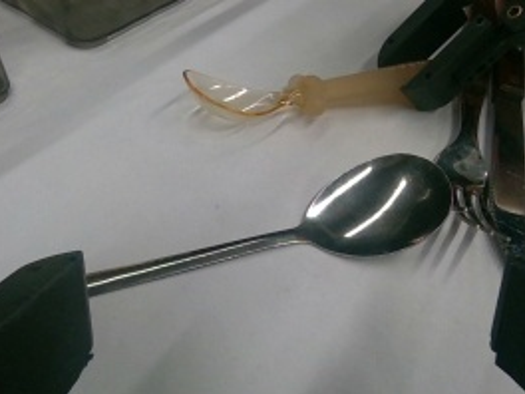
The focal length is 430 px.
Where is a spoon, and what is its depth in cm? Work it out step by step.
Pixel: (311, 94)
Edge pixels: (196, 95), (399, 88)
Apparent size = √((399 - 196)² + (95 - 88)²) = 203 px
Actual size ≈ 9.3 cm
Distance from the camera = focal length × actual size / apparent size = 430 × 9.3 / 203 = 19.7 cm
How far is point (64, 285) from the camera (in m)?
0.077
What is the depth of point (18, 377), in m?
0.066
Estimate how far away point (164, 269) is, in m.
0.139
